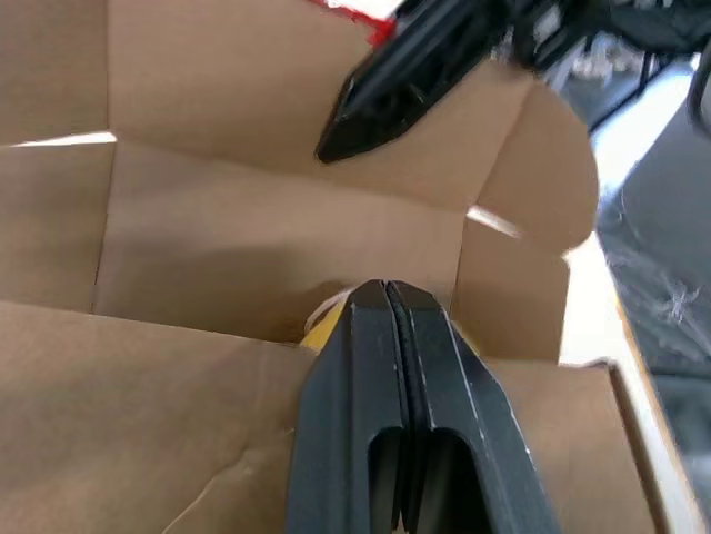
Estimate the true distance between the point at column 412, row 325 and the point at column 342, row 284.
133 millimetres.
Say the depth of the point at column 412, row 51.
147 millimetres.
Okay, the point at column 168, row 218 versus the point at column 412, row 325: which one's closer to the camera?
The point at column 412, row 325.
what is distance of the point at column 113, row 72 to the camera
156 millimetres.
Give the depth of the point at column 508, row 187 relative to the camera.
206 millimetres.
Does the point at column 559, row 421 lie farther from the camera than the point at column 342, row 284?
Nope.
